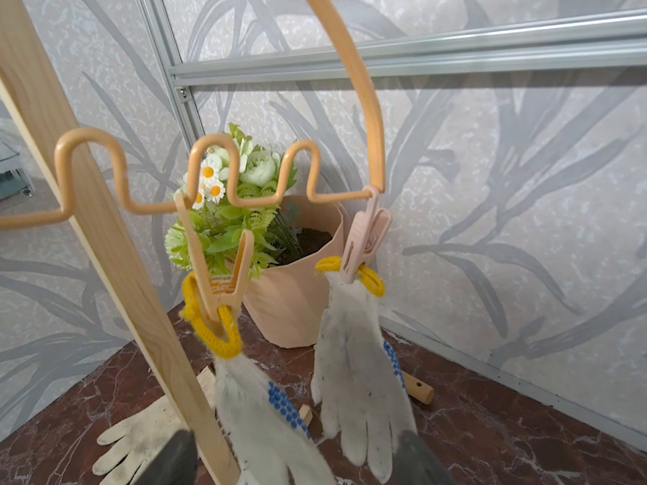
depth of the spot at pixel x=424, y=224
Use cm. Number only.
48.0
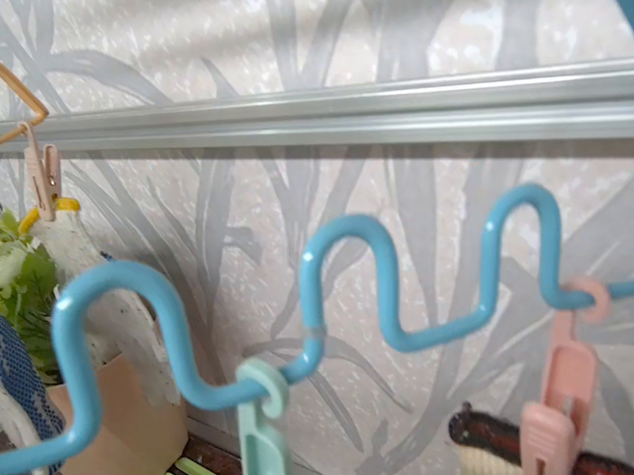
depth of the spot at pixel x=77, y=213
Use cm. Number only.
42.8
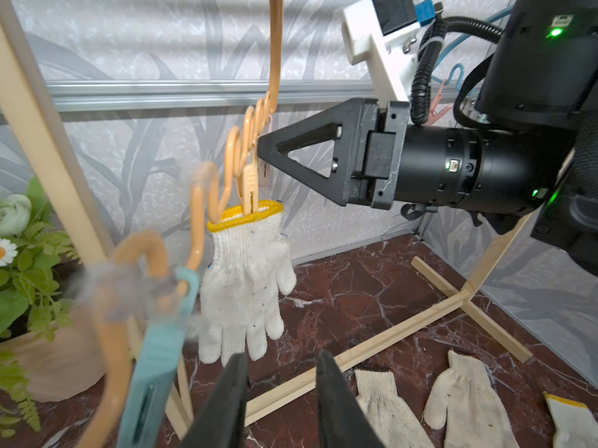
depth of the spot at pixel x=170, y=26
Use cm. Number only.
32.4
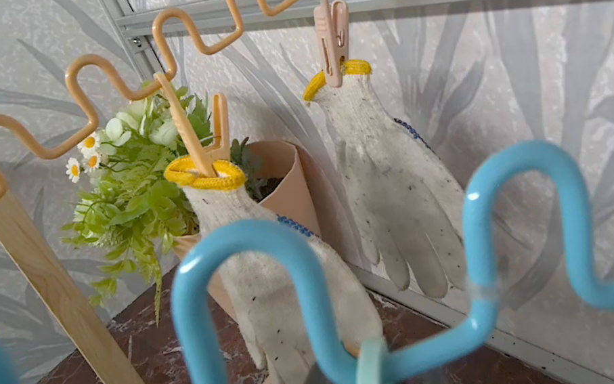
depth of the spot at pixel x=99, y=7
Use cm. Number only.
78.6
